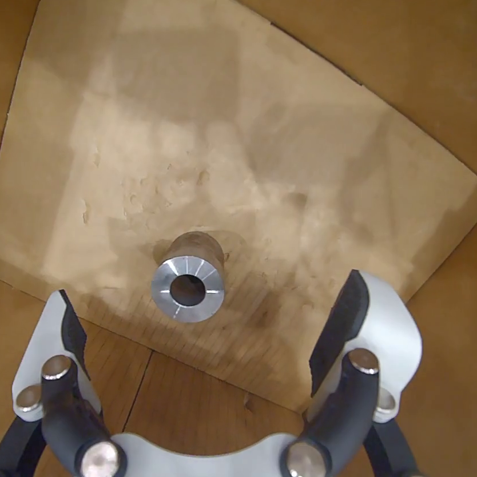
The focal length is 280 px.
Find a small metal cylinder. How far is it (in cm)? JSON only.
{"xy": [186, 287], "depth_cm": 15.0}
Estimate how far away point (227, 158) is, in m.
0.165
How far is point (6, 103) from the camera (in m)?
0.150
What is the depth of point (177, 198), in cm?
17.6
